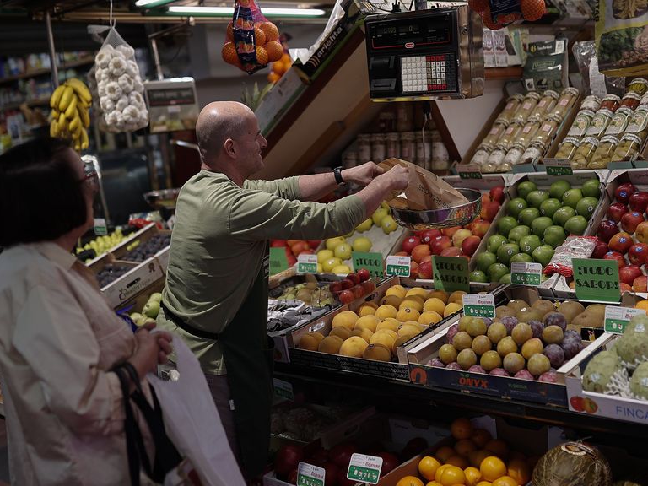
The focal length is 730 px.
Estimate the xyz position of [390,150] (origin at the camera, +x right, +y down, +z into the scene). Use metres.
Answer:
(0.40, -0.56, 4.42)

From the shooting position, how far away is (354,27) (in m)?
3.67

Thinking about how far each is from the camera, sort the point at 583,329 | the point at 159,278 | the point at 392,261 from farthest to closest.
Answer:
the point at 159,278
the point at 392,261
the point at 583,329

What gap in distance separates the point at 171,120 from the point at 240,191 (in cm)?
288

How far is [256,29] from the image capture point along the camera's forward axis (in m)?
3.69

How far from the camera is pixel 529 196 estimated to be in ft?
12.1

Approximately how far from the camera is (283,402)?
3.64 metres

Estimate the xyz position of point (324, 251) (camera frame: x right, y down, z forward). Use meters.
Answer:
(0.00, 0.05, 4.17)

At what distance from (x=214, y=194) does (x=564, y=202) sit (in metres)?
1.82

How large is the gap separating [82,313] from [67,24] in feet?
24.6

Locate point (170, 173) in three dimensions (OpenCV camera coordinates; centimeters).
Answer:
(-203, -92, 966)

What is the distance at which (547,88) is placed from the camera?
14.9ft

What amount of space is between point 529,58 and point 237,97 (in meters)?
5.41

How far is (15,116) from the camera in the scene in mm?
9955

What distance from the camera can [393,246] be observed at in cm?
399

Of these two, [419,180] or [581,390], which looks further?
[419,180]

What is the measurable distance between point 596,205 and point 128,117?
10.0 ft

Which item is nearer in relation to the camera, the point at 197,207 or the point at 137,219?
the point at 197,207

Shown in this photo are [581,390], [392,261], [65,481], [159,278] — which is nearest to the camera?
[65,481]

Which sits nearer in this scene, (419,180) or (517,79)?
(419,180)

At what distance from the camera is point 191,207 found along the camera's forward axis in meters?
2.74

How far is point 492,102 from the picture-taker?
455 centimetres

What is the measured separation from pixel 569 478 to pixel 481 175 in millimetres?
2030
